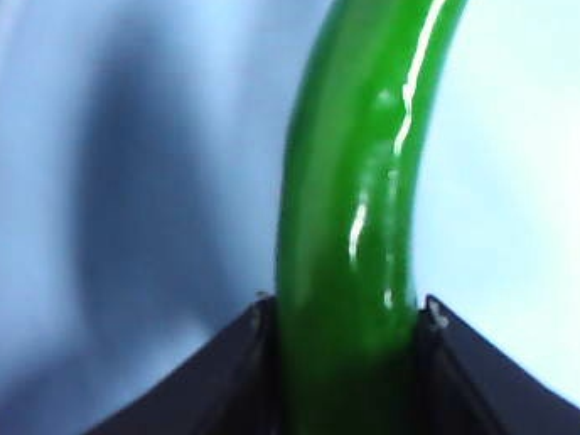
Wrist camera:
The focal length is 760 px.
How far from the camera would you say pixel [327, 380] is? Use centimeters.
Pixel [327, 380] sits about 12.9 cm away.
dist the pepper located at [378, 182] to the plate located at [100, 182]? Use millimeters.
Close to 74 mm.
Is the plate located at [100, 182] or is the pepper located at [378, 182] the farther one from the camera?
I think the plate.
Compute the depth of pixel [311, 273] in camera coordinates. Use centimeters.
Approximately 12.9 cm.
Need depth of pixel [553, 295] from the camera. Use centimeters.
Maybe 20.8 cm.
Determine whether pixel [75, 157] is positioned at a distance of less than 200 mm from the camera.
Yep
